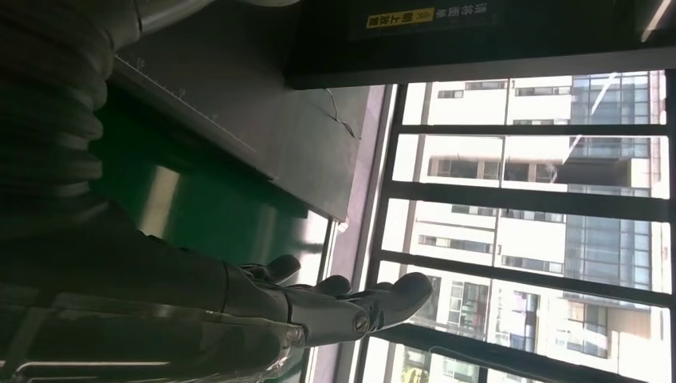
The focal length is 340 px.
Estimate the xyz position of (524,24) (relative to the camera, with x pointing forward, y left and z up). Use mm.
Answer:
(365, -202, 184)

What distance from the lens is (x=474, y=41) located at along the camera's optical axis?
0.388 m

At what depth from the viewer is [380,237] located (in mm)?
2829

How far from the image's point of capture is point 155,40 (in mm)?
317

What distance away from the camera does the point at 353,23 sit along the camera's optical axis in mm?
468

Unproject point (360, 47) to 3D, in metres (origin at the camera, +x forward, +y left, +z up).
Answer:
(0.458, -0.032, 0.199)

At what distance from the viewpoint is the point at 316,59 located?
0.490 m

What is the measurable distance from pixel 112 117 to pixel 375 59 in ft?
1.032

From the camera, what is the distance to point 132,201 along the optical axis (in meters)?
0.386

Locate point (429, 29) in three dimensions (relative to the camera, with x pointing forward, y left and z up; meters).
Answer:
(0.415, -0.112, 0.203)

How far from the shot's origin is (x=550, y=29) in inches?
13.89

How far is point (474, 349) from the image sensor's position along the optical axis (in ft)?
7.532

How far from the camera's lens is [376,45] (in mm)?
448
